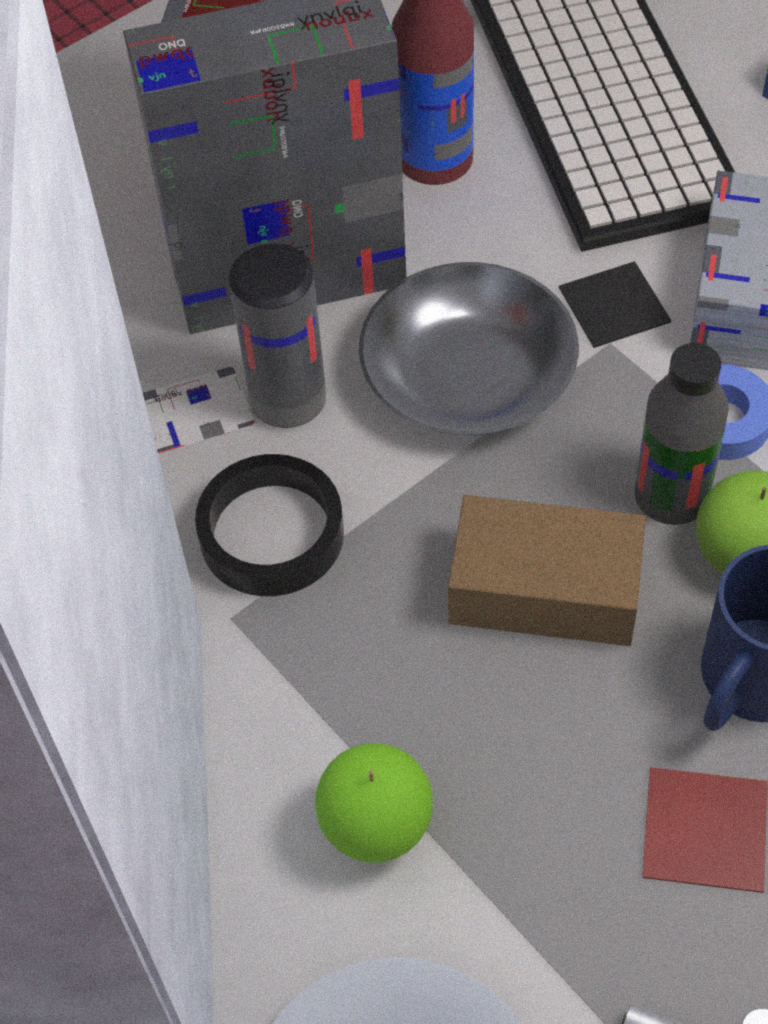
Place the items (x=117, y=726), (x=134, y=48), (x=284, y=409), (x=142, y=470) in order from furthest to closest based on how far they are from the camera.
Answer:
(x=284, y=409)
(x=134, y=48)
(x=142, y=470)
(x=117, y=726)

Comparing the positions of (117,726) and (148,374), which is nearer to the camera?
(117,726)

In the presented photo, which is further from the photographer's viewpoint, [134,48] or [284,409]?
[284,409]

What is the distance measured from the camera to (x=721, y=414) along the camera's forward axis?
1.044m

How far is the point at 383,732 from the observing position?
105.1 centimetres

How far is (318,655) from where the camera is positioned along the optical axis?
3.547 ft

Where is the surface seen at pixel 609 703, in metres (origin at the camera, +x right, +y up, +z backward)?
(0.138, -0.117, -1.055)

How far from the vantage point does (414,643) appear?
108.3 cm

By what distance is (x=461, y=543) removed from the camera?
1.067 m

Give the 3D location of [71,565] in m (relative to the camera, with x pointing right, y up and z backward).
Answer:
(-0.113, -0.019, -0.625)

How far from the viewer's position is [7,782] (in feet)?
1.878

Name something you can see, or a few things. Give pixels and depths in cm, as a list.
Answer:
- box (274, 144): 109.8 cm
- card (197, 409): 119.0 cm

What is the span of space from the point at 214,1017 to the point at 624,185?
665 mm

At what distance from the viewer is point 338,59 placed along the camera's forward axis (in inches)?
41.52

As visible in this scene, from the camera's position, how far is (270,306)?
3.508 ft

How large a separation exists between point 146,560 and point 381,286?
447mm

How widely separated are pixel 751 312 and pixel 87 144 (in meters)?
0.531

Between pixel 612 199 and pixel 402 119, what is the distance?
164 mm
